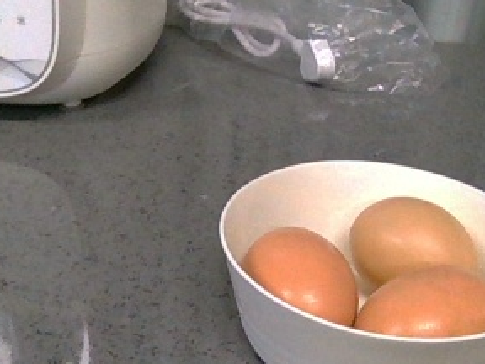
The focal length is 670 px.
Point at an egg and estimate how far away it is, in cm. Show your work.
Position in the image: (292, 263)
Opposite edges: (252, 243), (358, 296)
Apparent size = sqrt((358 - 252)**2 + (296 - 243)**2) = 119 px
Real size ~ 4.3 cm
Depth = focal length * real size / apparent size = 670 * 4.3 / 119 = 24.2 cm
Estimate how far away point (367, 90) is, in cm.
50.7
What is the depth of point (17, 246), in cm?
31.8
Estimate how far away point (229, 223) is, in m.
0.252
